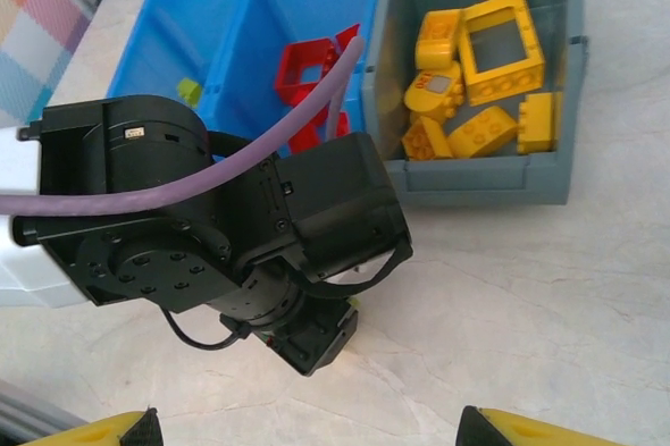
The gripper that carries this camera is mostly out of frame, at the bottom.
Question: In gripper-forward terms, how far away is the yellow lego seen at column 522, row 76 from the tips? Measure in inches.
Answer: 15

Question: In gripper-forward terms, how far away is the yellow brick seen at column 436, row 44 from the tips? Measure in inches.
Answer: 15

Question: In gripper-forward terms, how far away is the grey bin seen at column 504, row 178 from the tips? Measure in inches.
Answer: 11

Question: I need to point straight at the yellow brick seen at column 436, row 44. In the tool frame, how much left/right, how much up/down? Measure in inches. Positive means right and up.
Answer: [+5, +3]

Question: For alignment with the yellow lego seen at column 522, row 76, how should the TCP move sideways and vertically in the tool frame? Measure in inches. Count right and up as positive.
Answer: [+8, +2]

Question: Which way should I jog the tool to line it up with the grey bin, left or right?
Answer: right

